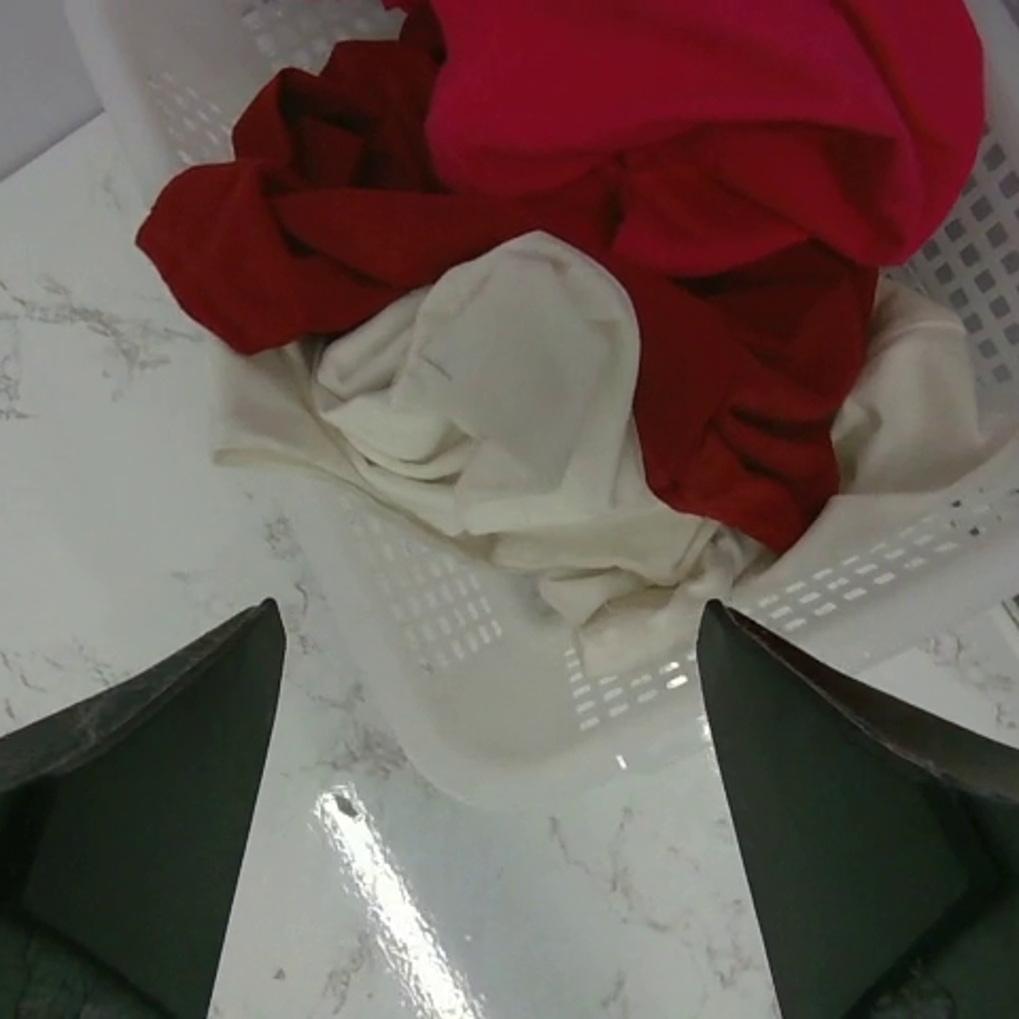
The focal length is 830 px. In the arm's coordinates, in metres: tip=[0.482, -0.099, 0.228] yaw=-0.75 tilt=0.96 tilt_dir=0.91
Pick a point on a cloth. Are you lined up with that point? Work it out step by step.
Cloth: pixel (748, 128)
Where the gripper would land if it went straight down: (548, 606)
Offset right in the image ≈ 0.068 m
Offset up in the image ≈ 0.145 m
Image right, in the arm's axes = (cos(yaw), sin(yaw)) = (cos(-0.75), sin(-0.75)) = (0.732, -0.682)
Image up, in the arm's axes = (-sin(yaw), cos(yaw)) = (0.682, 0.732)
Move = offset right × image right + offset up × image up = 0.068 × (0.732, -0.682) + 0.145 × (0.682, 0.732) = (0.149, 0.060) m
Goal = tip + move = (0.482, -0.099) + (0.149, 0.060) = (0.631, -0.039) m
Length of the move = √(0.149² + 0.060²) = 0.161 m
Lined up (within 0.02 m)? 0.161 ≥ 0.02, so no
